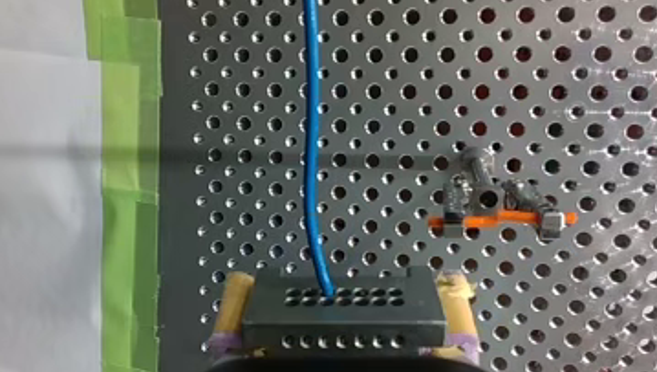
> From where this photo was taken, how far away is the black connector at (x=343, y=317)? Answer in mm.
109 mm
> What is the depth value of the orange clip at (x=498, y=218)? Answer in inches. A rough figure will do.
6 in
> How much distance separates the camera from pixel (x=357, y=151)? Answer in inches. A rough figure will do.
13 in
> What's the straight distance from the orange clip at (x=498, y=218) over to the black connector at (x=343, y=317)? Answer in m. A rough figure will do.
0.07 m
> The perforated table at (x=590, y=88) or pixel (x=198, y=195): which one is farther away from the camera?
pixel (x=198, y=195)
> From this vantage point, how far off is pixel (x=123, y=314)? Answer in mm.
380 mm
